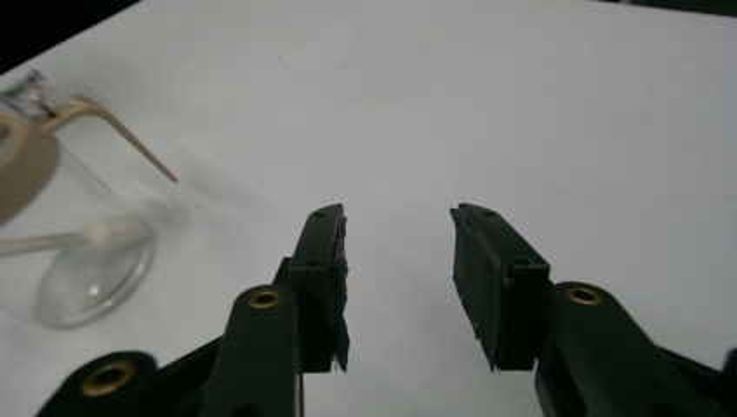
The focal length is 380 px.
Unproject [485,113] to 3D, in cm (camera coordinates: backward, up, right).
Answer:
(-26.8, 6.7, 8.4)

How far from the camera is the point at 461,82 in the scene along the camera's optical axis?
29.4cm

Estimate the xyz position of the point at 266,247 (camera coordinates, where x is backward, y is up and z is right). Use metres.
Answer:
(-0.227, -0.024, -0.061)

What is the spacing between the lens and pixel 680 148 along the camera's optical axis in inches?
8.83

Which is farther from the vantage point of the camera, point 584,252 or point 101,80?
point 101,80

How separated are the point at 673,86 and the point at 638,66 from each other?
0.028m

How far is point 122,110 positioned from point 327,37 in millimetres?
204

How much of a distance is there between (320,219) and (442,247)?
12.6 centimetres

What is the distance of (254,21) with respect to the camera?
0.416 metres

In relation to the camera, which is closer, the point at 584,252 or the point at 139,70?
the point at 584,252

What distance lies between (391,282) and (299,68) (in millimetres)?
231

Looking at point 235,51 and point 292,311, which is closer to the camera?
point 292,311

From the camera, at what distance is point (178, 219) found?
0.252m

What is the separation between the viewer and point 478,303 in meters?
0.084

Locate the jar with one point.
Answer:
(79,261)

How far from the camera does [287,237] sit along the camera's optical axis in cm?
22.9

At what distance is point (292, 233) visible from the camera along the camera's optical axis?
9.04 inches

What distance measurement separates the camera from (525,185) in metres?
0.225
